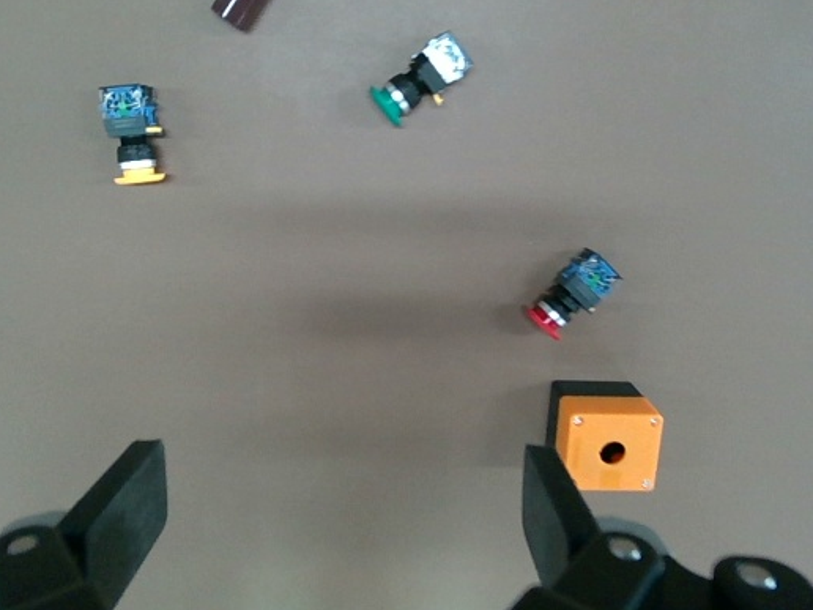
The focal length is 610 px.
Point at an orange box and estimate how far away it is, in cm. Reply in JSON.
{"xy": [604, 429], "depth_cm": 50.5}
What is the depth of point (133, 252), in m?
0.533
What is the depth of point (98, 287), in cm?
53.9
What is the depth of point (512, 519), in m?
0.590
